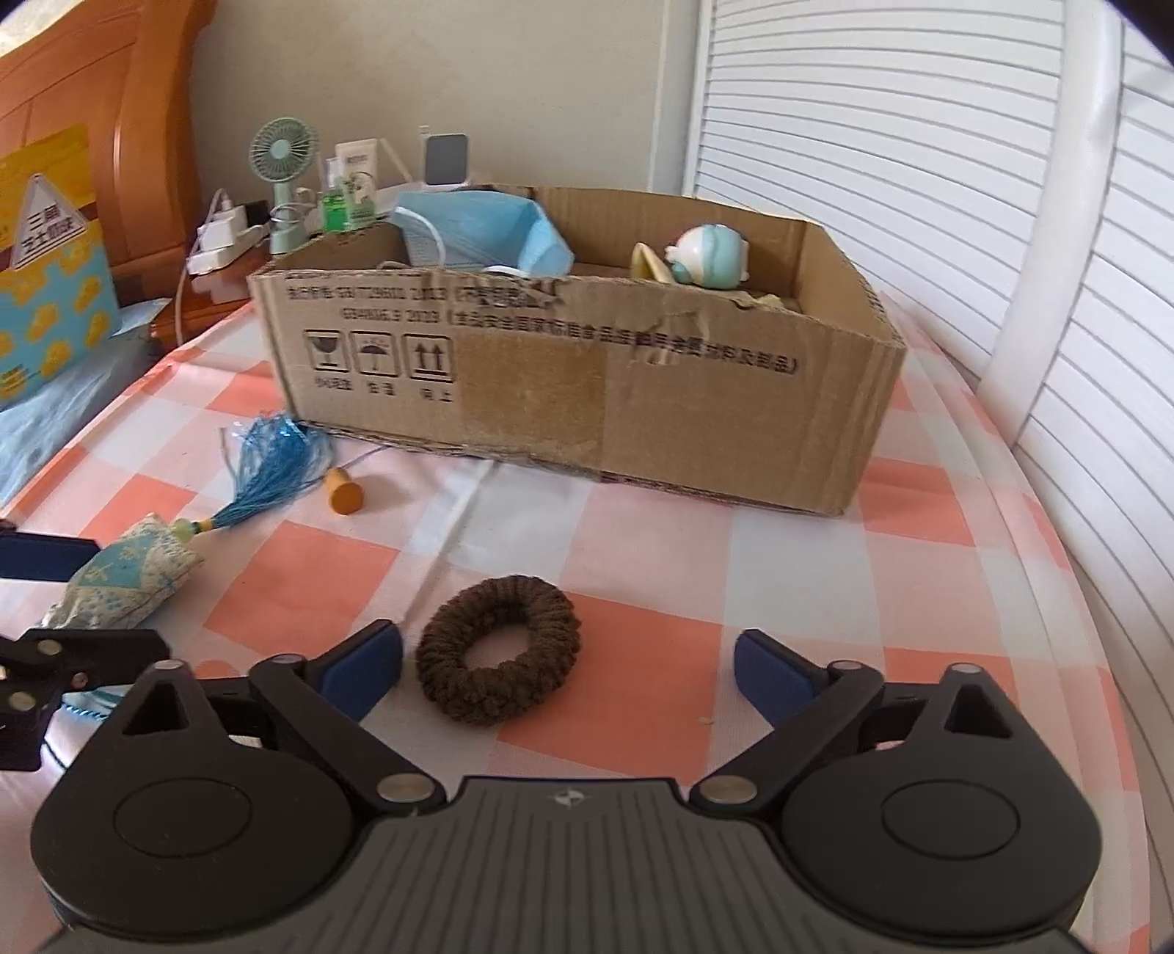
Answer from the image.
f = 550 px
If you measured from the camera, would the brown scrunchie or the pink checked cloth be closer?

the brown scrunchie

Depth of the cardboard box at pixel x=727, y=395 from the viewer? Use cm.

17.3 cm

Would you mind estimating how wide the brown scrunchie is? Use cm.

4.7 cm

